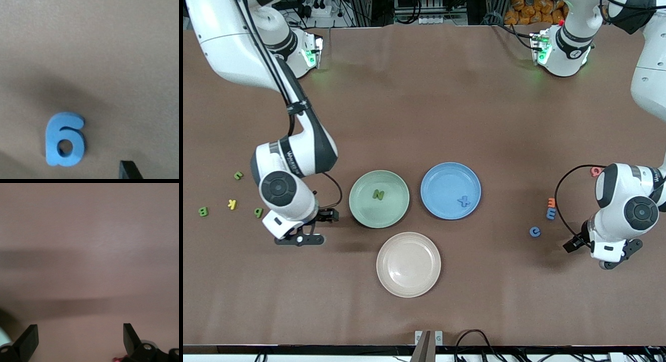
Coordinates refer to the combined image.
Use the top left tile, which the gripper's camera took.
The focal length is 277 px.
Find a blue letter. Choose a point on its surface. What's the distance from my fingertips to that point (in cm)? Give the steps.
Where the fingertips would meet: pixel (38, 173), depth ~ 16.4 cm
Blue letter: pixel (65, 139), depth ~ 17.6 cm
Forward = object depth - fingertip depth = 17.6 - 16.4 = 1.2 cm
Right of the fingertips ~ 1.7 cm
Down from the fingertips ~ -1.7 cm
Distance = sqrt(forward**2 + right**2 + down**2) = sqrt(1.2**2 + 1.7**2 + (-1.7)**2) = 2.7 cm
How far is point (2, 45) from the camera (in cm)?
17.1
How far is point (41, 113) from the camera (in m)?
0.175
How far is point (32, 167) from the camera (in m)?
0.181
